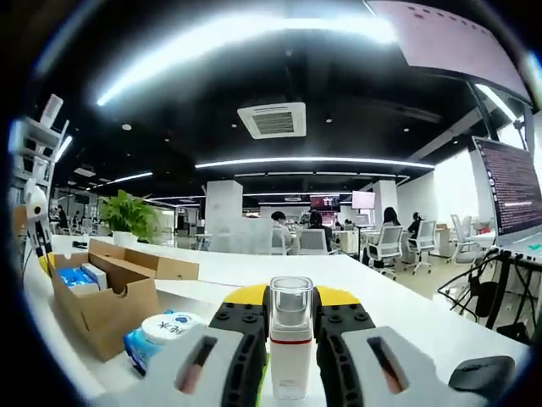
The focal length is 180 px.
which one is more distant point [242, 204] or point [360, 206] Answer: Point [242, 204].
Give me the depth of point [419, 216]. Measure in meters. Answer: 3.04 m.
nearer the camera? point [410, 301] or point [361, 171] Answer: Point [410, 301].
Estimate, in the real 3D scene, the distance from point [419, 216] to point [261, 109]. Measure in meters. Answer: 3.67 m.
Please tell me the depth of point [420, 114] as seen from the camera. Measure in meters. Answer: 2.14 m.
